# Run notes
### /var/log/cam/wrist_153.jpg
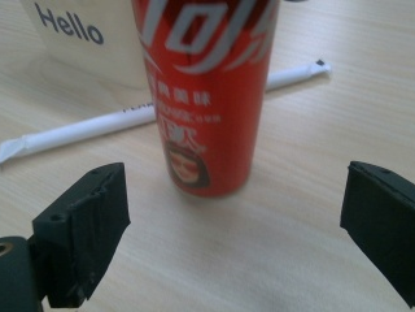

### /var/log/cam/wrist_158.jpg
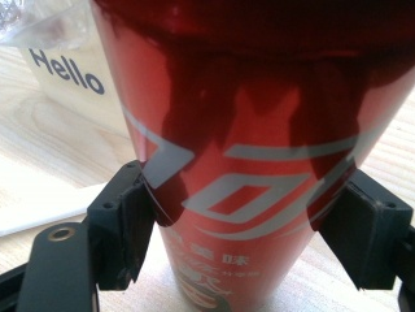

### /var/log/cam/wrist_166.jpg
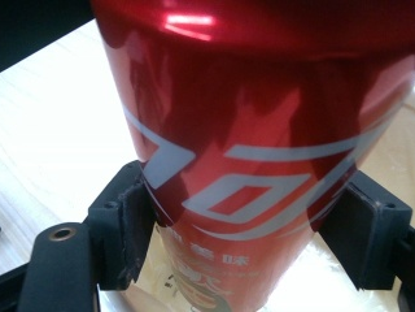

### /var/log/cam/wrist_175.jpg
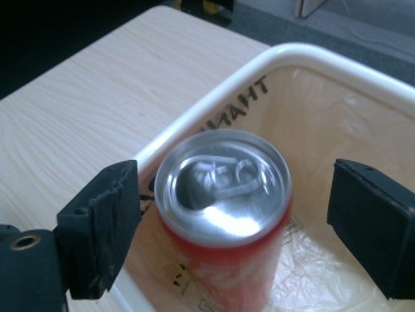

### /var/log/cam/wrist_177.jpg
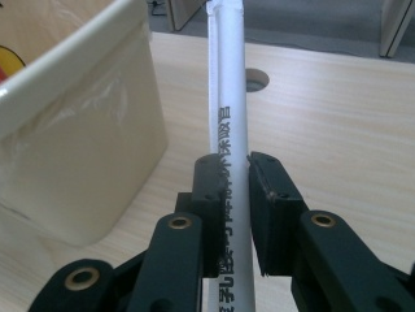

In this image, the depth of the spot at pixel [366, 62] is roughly 14.1 in.
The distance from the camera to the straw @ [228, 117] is 4.2 in.
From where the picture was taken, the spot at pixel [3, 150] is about 5.2 in away.
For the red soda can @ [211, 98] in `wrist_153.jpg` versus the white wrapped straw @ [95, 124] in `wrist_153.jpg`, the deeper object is the white wrapped straw.
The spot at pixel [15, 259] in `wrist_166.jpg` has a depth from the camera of 9.6 in.
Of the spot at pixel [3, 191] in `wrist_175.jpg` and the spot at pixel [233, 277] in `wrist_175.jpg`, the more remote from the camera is the spot at pixel [3, 191] in `wrist_175.jpg`.
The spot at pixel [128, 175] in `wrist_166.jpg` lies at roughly 3.4 in from the camera.
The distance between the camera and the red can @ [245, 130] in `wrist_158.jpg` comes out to 1.7 in.
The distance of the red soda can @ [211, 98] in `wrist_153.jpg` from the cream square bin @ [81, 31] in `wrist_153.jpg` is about 6.6 in.
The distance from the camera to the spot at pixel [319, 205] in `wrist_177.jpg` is 9.3 in.
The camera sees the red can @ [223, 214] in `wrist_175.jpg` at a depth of 4.2 in.
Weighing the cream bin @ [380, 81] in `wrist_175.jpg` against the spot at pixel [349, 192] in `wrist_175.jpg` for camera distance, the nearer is the spot at pixel [349, 192] in `wrist_175.jpg`.
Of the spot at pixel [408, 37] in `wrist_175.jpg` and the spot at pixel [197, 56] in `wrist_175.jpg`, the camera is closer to the spot at pixel [197, 56] in `wrist_175.jpg`.
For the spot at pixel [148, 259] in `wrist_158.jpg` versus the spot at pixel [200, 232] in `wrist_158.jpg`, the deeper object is the spot at pixel [148, 259] in `wrist_158.jpg`.
